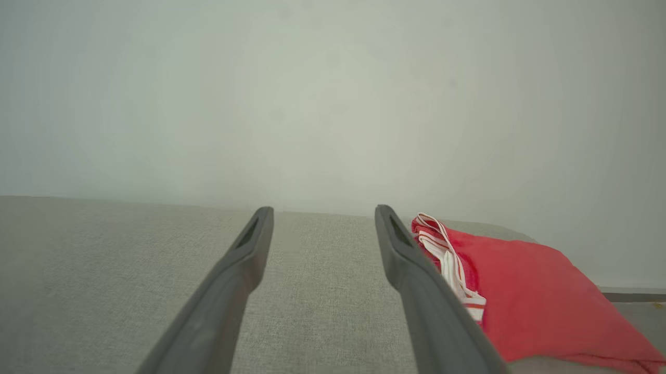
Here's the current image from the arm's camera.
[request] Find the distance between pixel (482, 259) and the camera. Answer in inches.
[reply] 10.8
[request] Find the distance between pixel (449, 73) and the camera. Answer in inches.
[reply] 18.0
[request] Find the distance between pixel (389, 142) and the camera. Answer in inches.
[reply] 20.4
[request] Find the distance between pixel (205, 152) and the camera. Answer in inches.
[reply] 21.8
